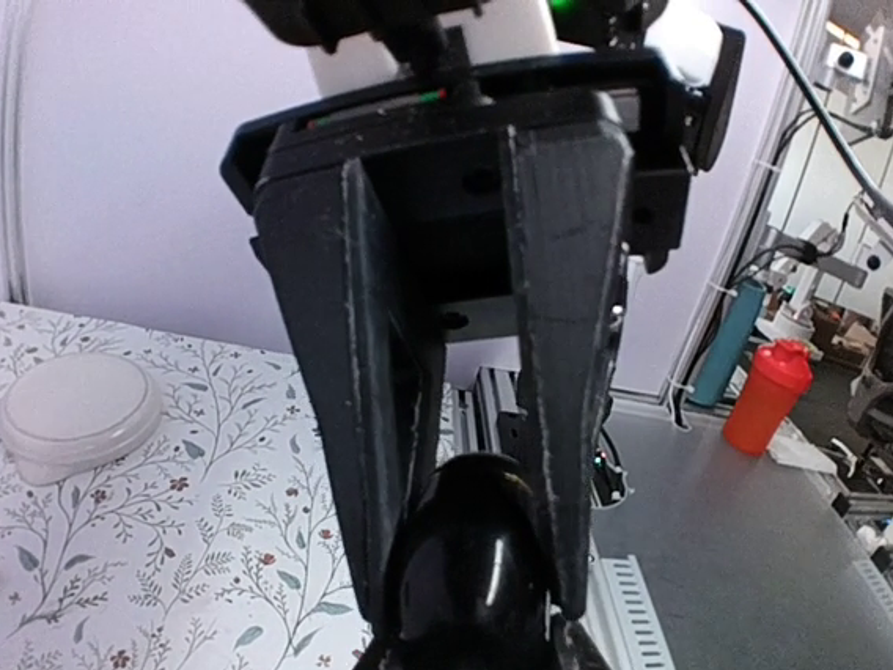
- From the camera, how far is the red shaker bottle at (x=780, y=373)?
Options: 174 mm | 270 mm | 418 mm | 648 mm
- 648 mm
